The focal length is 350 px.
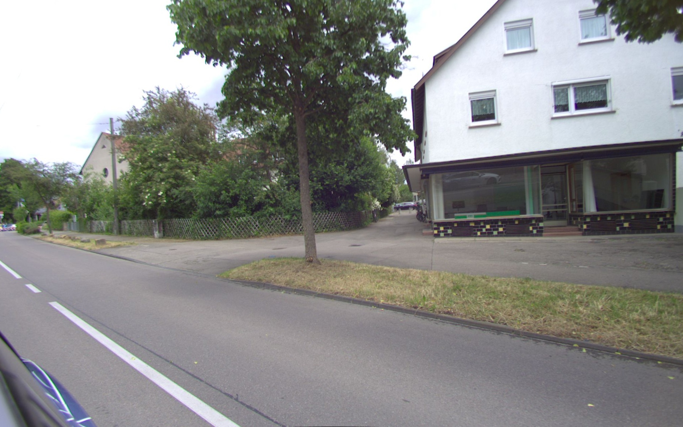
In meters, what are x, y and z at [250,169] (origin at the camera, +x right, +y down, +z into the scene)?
(-5.28, -2.55, 22.02)

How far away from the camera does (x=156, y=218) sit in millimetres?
24909

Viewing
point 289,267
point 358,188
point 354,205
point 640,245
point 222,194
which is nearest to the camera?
point 289,267

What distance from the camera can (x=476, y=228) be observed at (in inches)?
555

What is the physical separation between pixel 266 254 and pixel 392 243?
4.75 m

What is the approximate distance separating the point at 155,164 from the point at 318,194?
9.85 m

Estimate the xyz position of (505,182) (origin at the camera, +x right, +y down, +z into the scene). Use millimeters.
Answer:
(9125, -1540, 19109)

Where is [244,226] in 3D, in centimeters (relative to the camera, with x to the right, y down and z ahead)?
(-506, 76, 1967)

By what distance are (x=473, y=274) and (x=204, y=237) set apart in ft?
52.9

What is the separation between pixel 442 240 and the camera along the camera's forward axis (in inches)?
536

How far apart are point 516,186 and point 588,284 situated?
1464 cm

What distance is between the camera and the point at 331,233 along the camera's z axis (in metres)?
21.1

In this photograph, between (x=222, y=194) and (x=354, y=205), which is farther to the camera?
(x=354, y=205)

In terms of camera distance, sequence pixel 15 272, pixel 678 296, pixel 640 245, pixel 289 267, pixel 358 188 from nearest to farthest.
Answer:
pixel 678 296
pixel 289 267
pixel 640 245
pixel 15 272
pixel 358 188

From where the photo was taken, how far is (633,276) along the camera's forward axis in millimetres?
6554

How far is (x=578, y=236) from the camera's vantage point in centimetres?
1242

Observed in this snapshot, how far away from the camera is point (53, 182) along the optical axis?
30443 millimetres

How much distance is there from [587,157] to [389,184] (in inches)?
997

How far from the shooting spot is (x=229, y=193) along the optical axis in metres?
20.0

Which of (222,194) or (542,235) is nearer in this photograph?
(542,235)

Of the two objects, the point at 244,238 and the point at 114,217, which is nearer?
the point at 244,238

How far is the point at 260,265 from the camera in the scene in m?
9.61

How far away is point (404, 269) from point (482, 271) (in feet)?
5.55
